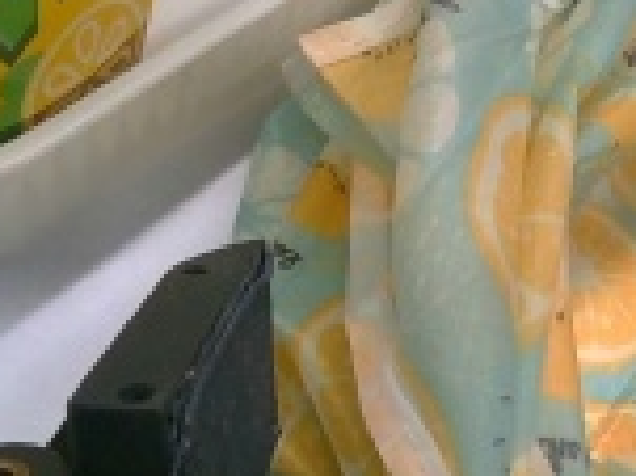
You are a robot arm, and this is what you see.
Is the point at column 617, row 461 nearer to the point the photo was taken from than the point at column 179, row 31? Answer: yes
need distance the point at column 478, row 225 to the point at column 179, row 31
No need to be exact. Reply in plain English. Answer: About 12 cm.
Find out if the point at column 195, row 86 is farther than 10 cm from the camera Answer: yes
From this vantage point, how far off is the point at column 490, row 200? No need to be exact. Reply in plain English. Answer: Looks like 13 cm.
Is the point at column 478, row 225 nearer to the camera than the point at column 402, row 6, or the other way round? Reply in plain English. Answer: The point at column 478, row 225 is the nearer one.
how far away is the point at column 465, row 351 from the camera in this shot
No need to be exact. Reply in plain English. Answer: I'd estimate 12 cm.
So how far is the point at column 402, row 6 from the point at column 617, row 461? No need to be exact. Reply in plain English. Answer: Around 11 cm.
